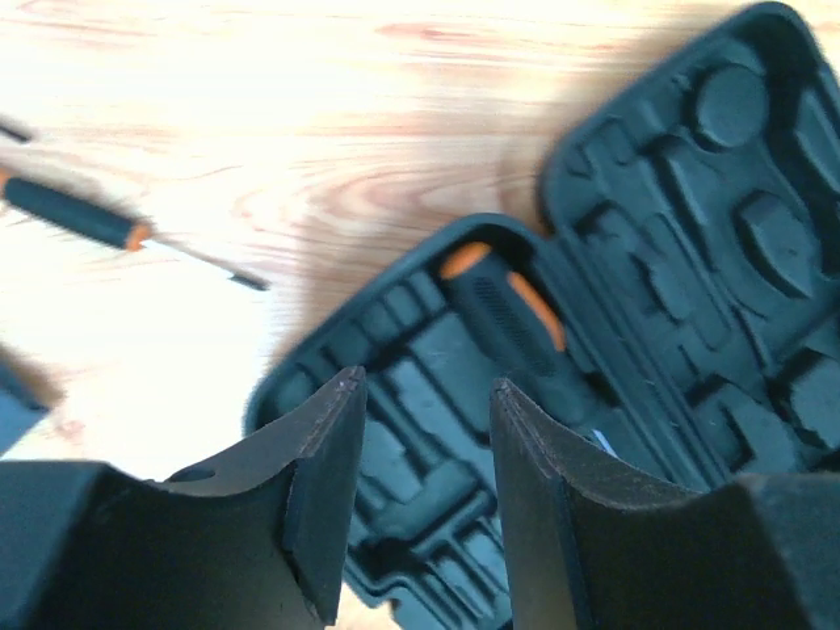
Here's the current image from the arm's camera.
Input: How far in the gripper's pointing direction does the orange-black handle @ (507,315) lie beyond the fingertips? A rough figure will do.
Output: The approach depth from the fingertips to the orange-black handle @ (507,315) is about 5 cm.
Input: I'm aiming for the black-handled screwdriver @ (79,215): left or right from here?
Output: The lateral correction needed for the black-handled screwdriver @ (79,215) is to the left.
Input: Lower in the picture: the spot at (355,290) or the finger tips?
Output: In the picture, the finger tips appear lower than the spot at (355,290).
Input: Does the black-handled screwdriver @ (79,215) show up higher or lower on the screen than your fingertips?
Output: In the shot, the black-handled screwdriver @ (79,215) appears higher than the fingertips.
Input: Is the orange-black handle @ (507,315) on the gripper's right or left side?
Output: With the gripper as reference, the orange-black handle @ (507,315) sits to the right.
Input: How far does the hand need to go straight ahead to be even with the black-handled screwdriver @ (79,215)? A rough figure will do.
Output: For the fingertips to be even with the black-handled screwdriver @ (79,215), the arm must advance 6 cm.
